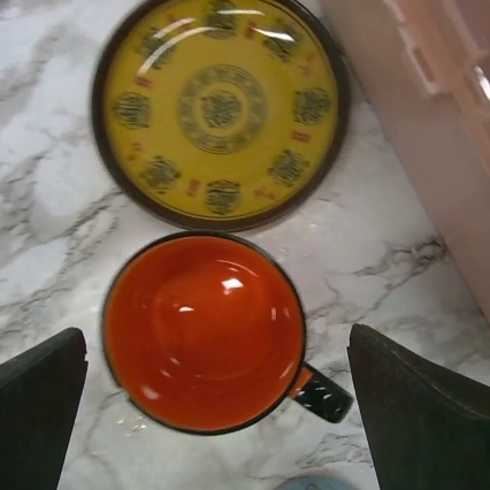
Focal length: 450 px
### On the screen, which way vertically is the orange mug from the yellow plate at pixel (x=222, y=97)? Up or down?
Down

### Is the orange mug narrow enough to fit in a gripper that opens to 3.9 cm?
No

